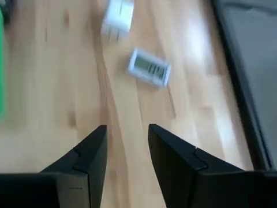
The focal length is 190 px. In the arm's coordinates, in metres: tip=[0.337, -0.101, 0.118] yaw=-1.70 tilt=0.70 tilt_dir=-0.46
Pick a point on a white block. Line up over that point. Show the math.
White block: at (118, 18)
Where the gripper would land: (94, 148)
Gap right in the picture ≈ 0.022 m
Gap up in the picture ≈ 0.171 m
Picture right, in the arm's axes = (cos(yaw), sin(yaw)) = (cos(-1.70), sin(-1.70)) = (-0.129, -0.992)
Picture up, in the arm's axes = (-sin(yaw), cos(yaw)) = (0.992, -0.129)
Move = gap right × picture right + gap up × picture up = 0.022 × (-0.129, -0.992) + 0.171 × (0.992, -0.129) = (0.167, -0.044) m
Target = tip + move = (0.337, -0.101) + (0.167, -0.044) = (0.504, -0.145) m
Distance to move = √(0.167² + (-0.044)²) = 0.173 m
Lined up already (within 0.02 m)? 0.173 ≥ 0.02, so no
